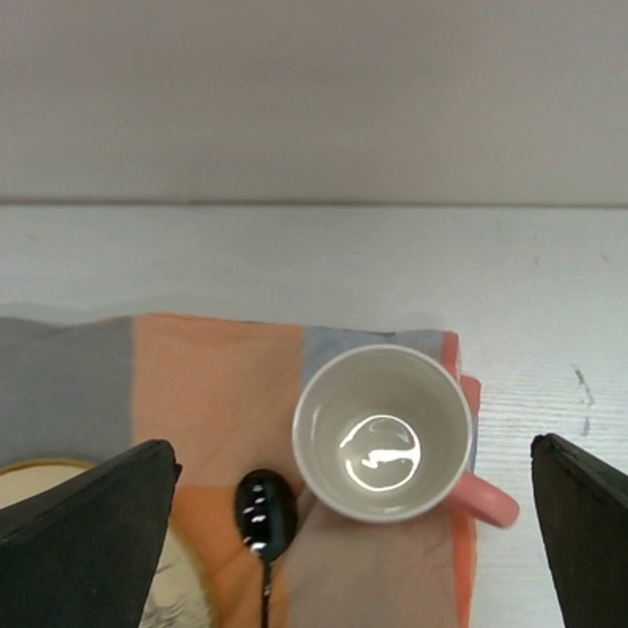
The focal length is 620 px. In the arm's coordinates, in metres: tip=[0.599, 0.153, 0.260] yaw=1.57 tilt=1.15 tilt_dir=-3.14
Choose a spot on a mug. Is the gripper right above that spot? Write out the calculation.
Mug: pixel (381, 421)
Going straight down, the gripper lands at: (373, 505)
Error right in the image ≈ 0.005 m
Error up in the image ≈ 0.048 m
Image right, in the arm's axes = (cos(yaw), sin(yaw)) = (cos(1.57), sin(1.57)) = (0.001, 1.000)
Image up, in the arm's axes = (-sin(yaw), cos(yaw)) = (-1.000, 0.001)
Move = error right × image right + error up × image up = 0.005 × (0.001, 1.000) + 0.048 × (-1.000, 0.001) = (-0.048, 0.005) m
Goal = tip + move = (0.599, 0.153) + (-0.048, 0.005) = (0.551, 0.158) m
Length of the move = √((-0.048)² + 0.005²) = 0.048 m
Lined up (within 0.02 m)? 0.048 ≥ 0.02, so no
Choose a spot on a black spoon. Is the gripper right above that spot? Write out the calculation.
Black spoon: pixel (266, 517)
Going straight down, the gripper lands at: (373, 505)
Error right in the image ≈ -0.060 m
Error up in the image ≈ -0.004 m
Image right, in the arm's axes = (cos(yaw), sin(yaw)) = (cos(1.57), sin(1.57)) = (0.001, 1.000)
Image up, in the arm's axes = (-sin(yaw), cos(yaw)) = (-1.000, 0.001)
Move = error right × image right + error up × image up = -0.060 × (0.001, 1.000) + (-0.004) × (-1.000, 0.001) = (0.004, -0.060) m
Goal = tip + move = (0.599, 0.153) + (0.004, -0.060) = (0.603, 0.093) m
Length of the move = √(0.004² + (-0.060)²) = 0.060 m
Lined up (within 0.02 m)? 0.060 ≥ 0.02, so no
